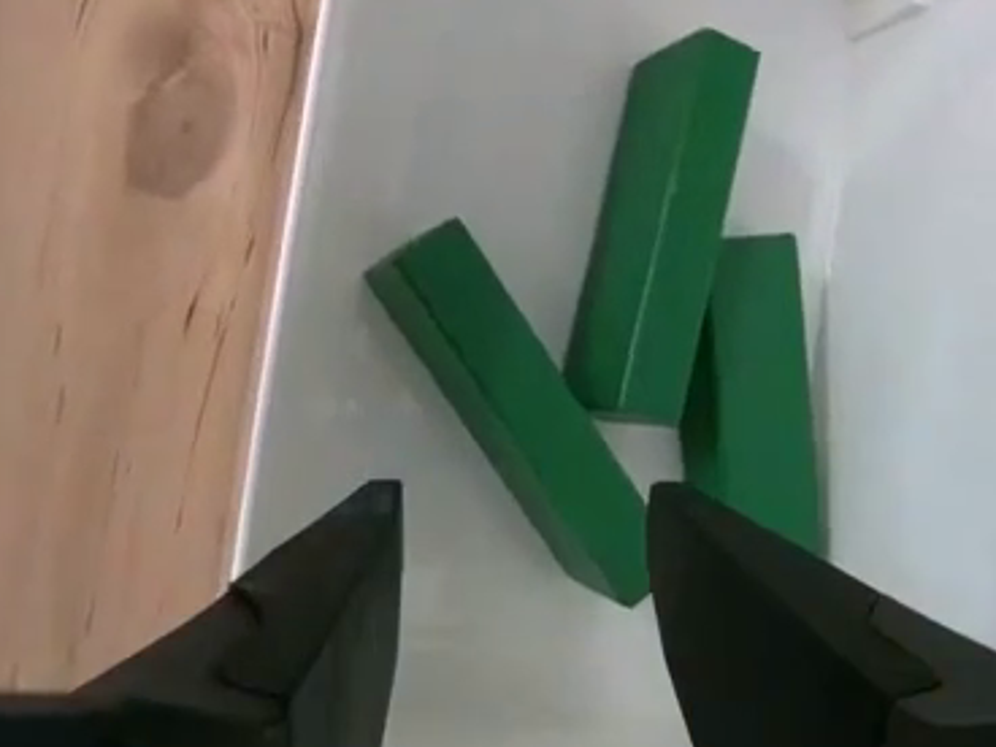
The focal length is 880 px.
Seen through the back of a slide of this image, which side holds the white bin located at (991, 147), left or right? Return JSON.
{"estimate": "left"}
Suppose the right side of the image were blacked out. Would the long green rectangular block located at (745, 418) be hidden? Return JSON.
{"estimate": "yes"}
